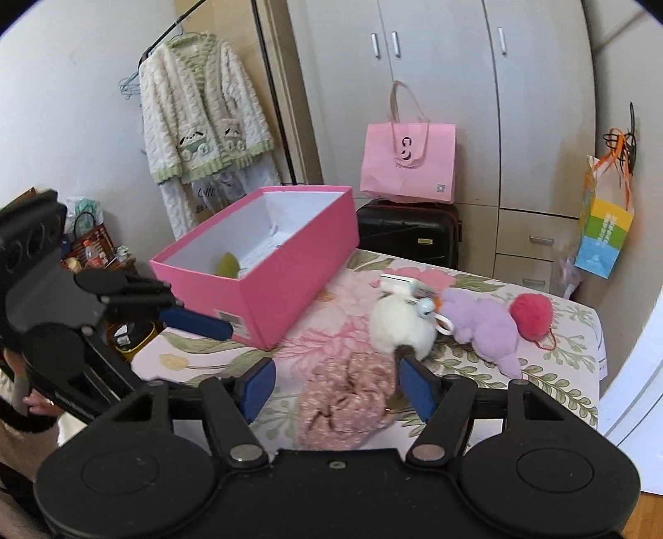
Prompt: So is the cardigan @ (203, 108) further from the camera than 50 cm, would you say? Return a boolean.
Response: True

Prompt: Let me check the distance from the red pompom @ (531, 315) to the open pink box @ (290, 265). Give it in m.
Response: ~0.304 m.

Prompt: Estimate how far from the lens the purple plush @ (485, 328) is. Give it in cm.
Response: ~29.9 cm.

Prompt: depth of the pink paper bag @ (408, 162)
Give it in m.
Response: ~0.925 m.

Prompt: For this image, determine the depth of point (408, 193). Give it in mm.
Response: ~953 mm.

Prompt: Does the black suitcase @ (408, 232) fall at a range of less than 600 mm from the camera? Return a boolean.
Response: False

